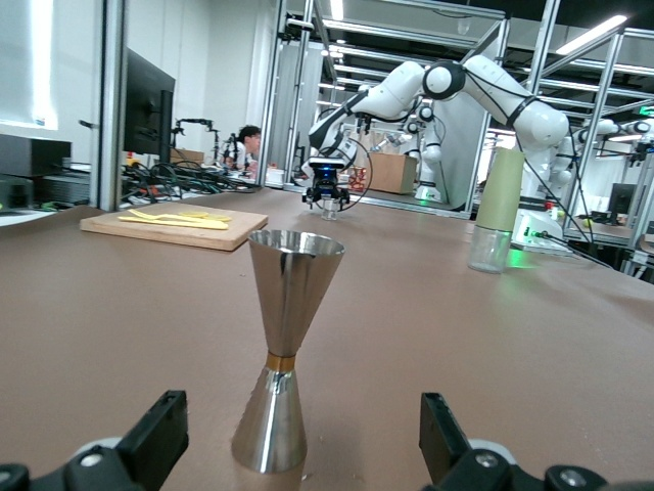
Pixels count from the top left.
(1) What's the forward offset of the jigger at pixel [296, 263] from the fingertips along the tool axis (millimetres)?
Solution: 14 mm
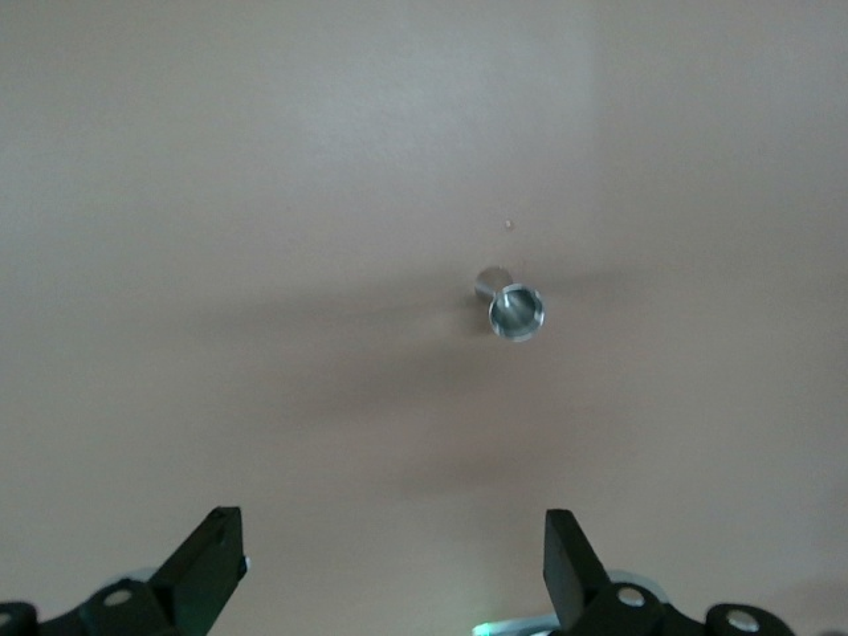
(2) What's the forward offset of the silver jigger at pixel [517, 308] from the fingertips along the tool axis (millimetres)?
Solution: 288 mm
